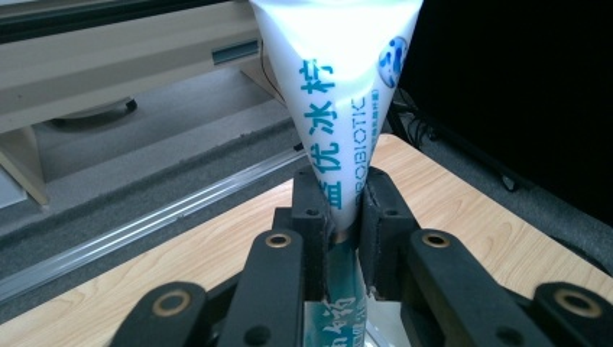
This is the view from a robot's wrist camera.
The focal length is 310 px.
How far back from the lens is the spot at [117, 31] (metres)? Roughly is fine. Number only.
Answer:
1.03
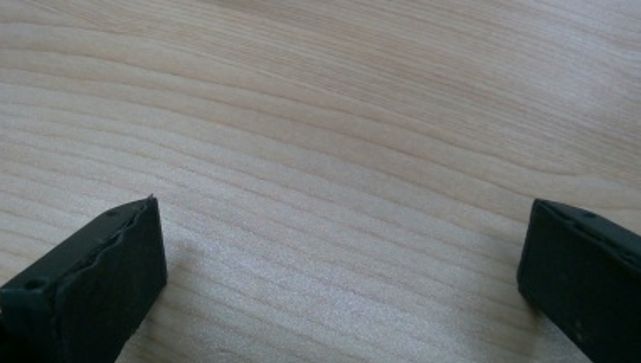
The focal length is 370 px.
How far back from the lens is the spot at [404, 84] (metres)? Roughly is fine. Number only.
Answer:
0.13
